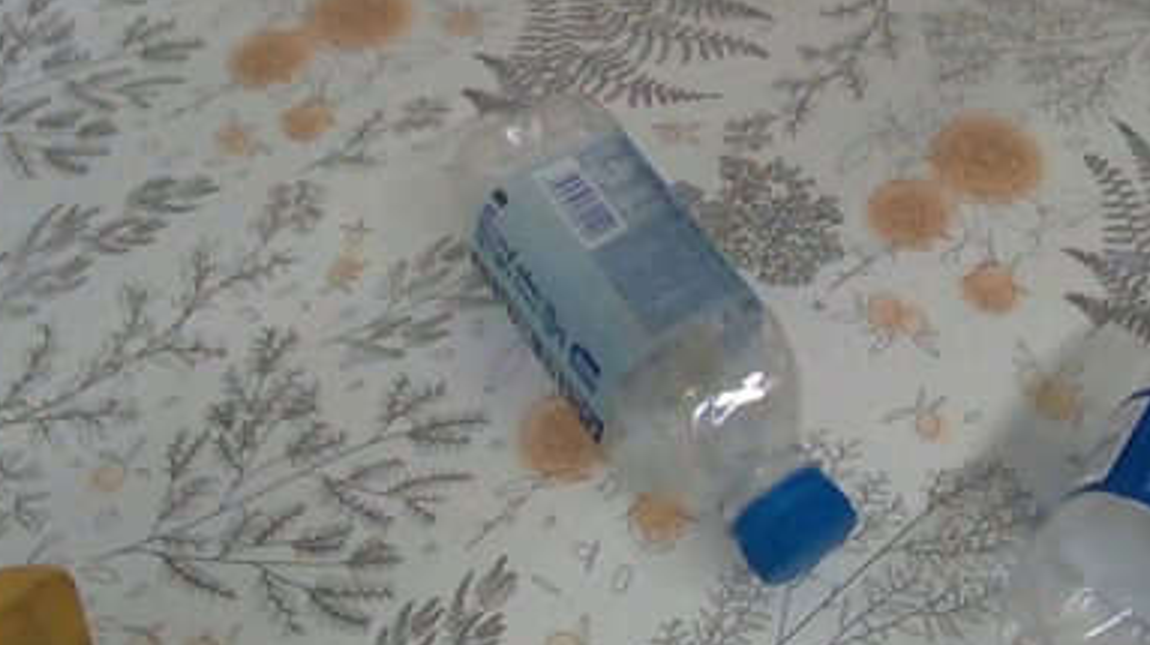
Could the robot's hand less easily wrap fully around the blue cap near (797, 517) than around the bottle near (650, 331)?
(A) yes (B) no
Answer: (B) no
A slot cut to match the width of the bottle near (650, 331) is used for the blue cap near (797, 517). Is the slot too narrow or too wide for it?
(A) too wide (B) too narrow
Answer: (A) too wide
